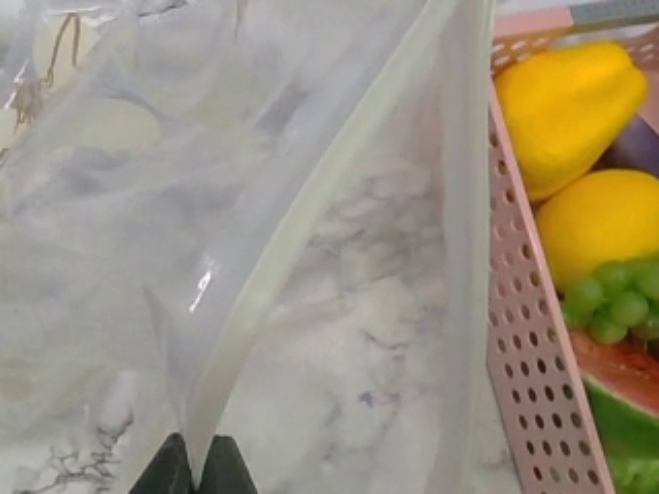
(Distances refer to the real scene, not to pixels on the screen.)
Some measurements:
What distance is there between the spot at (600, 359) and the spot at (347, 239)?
0.151 m
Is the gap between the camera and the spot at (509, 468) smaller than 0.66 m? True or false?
True
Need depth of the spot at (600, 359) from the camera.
0.440 m
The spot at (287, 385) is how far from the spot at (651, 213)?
0.223 m
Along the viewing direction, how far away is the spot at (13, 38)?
0.420 m
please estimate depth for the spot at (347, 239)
0.470 m
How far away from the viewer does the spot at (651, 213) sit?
0.472 m
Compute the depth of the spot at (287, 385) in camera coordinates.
0.436 m
